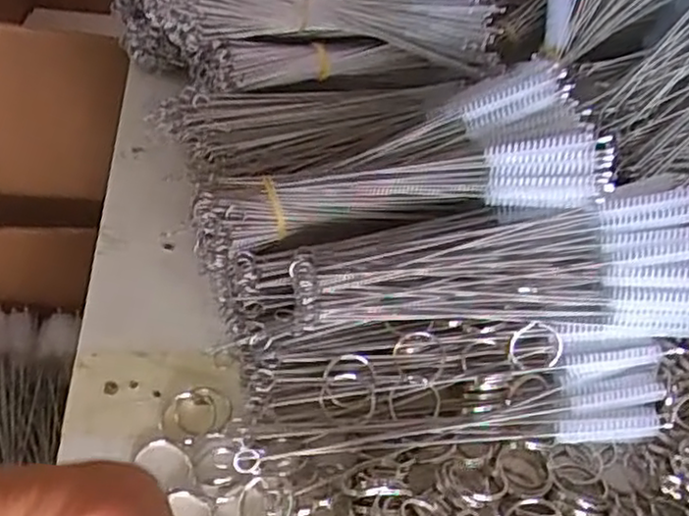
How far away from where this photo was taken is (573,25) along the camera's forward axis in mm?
500

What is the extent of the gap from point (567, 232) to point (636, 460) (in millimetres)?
111

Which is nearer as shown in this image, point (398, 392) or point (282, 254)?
point (398, 392)

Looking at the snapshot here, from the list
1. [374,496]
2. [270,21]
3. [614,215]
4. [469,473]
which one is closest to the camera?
[374,496]

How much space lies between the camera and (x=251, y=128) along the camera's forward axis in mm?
425

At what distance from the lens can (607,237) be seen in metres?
0.340

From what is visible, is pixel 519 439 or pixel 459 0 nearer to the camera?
pixel 519 439

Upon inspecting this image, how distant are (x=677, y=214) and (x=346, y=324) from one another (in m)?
0.166

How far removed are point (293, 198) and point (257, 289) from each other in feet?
0.166

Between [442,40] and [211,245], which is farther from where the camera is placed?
[442,40]

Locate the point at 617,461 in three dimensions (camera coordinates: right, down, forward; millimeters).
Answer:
(127, 95, 334)

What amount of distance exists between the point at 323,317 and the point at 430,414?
0.219ft

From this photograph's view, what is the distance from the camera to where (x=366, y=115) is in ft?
1.452

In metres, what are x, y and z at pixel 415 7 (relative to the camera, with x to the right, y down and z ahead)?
(0.047, -0.164, 0.470)

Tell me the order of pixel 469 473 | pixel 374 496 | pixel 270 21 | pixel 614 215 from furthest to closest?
pixel 270 21 > pixel 614 215 > pixel 469 473 > pixel 374 496

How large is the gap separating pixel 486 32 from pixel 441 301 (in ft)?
0.717

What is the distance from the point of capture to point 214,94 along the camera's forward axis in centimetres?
43.7

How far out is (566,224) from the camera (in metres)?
0.344

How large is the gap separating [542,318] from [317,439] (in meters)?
0.122

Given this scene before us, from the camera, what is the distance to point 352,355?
33.5 cm

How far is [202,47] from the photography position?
433mm

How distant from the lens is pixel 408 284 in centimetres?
34.7

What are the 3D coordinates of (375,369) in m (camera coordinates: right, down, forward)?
(0.014, 0.052, 0.334)
